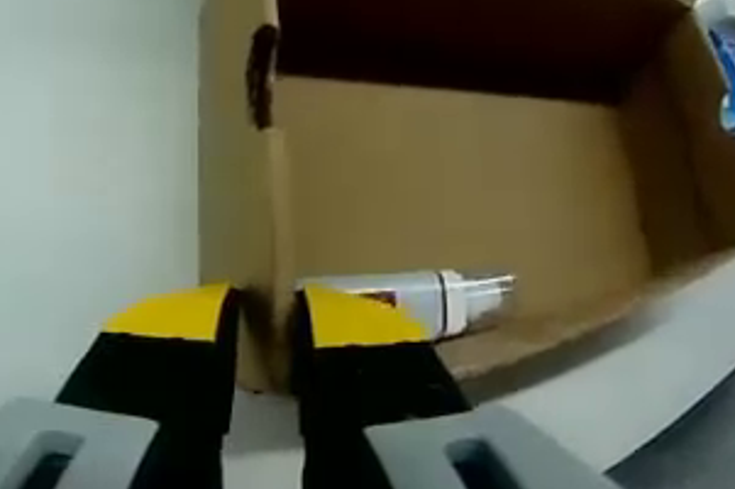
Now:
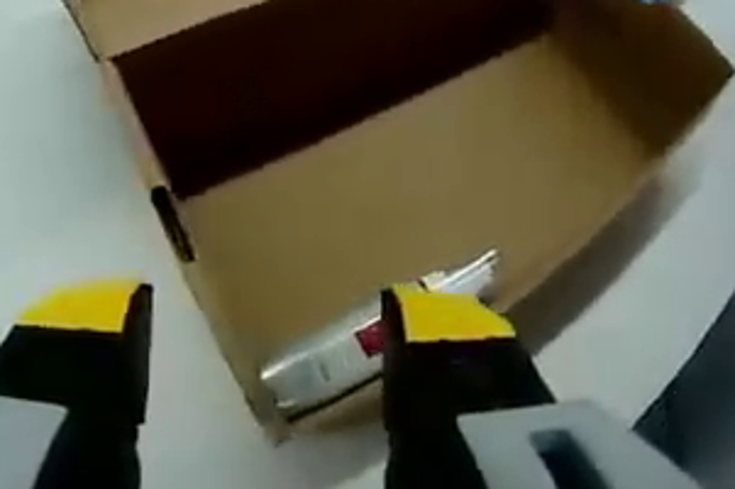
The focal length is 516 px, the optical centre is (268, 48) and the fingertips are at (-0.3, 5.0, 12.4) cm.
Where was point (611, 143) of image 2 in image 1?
[628, 239]
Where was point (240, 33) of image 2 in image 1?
out of view
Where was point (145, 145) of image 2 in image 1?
out of view
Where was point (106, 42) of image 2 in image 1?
out of view
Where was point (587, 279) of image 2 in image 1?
[562, 358]
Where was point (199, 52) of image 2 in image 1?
out of view
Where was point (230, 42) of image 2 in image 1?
out of view
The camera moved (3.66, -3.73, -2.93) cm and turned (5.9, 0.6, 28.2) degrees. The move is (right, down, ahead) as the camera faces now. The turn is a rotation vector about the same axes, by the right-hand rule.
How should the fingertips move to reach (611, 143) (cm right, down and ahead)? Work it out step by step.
Match in image 1: (628, 239)
Lens distortion: too large to triangulate
Depth by eye ≈ 27.0 cm
Right of the camera ≈ 21.7 cm
Down from the camera ≈ 5.9 cm
Offset = (right, down, depth) − fingertips = (21.7, 5.9, 27.0) − (-0.3, 5.0, 12.4) = (22.0, 0.9, 14.6) cm
Would closing now pinch that exact spot? no
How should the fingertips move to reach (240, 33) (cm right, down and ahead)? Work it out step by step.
Match in image 1: out of view, so can't triangulate
Depth by eye ≈ 22.1 cm
Right of the camera = (x − centre x) × depth / focal length = (240 − 268) × 22.1 / 516 = -1.2 cm
Down from the camera = (y − centre y) × depth / focal length = (33 − 48) × 22.1 / 516 = -0.6 cm
Offset = (right, down, depth) − fingertips = (-1.2, -0.6, 22.1) − (-0.3, 5.0, 12.4) = (-0.9, -5.6, 9.7) cm
Would closing now pinch that exact spot? no
